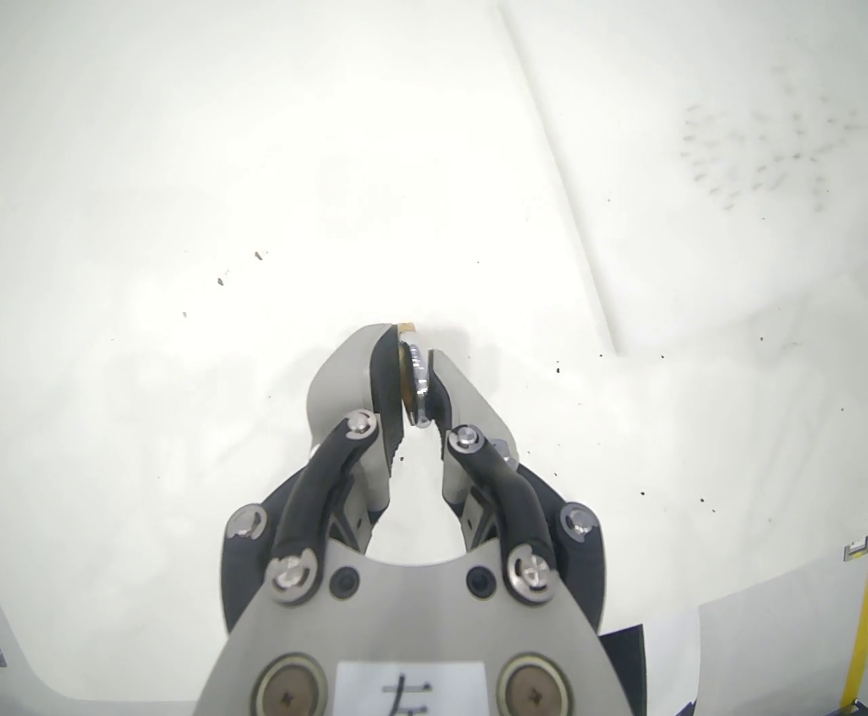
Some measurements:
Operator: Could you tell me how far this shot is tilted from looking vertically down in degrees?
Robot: ~7°
